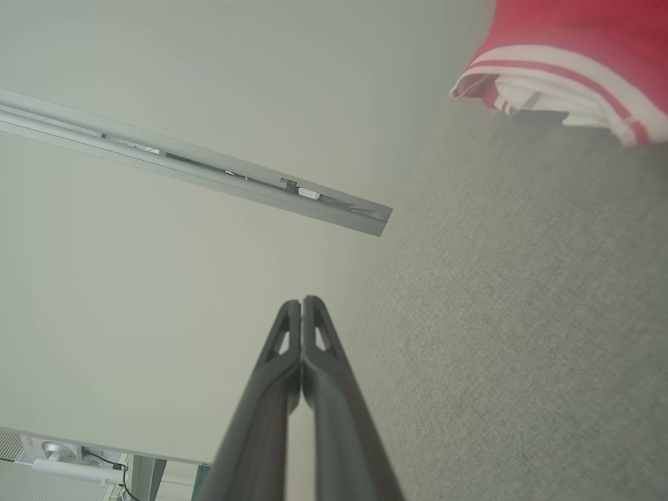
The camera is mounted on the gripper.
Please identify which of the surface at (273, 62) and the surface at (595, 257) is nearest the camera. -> surface at (595, 257)
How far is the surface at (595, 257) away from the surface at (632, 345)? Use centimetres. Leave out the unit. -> 4.3
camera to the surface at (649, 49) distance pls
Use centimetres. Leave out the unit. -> 15.0
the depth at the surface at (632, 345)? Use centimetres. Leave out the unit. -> 14.8
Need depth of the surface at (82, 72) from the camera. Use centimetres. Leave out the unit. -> 58.2
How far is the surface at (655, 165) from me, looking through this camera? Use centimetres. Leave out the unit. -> 15.9
